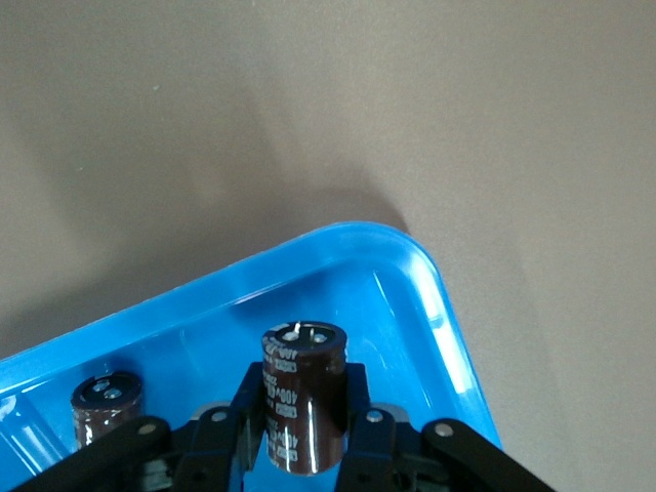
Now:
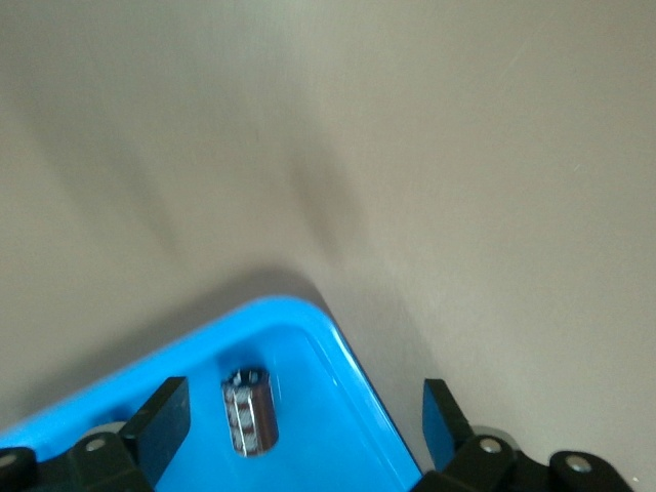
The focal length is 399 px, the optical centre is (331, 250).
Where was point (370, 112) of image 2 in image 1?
out of view
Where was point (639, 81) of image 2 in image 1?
out of view
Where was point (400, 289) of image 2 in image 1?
[513, 238]
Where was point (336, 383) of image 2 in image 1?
[412, 352]
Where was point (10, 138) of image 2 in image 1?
out of view
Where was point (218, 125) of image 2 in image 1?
out of view
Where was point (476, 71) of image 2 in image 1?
out of view
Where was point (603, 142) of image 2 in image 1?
out of view
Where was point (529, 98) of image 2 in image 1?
out of view
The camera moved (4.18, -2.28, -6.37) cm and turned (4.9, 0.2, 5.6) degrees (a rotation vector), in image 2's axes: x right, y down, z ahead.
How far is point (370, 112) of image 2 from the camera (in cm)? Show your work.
Match in image 1: out of view, so can't triangulate
Estimated depth ≈ 23.1 cm
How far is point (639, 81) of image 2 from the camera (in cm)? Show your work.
Match in image 1: out of view, so can't triangulate
Estimated depth ≈ 23.3 cm
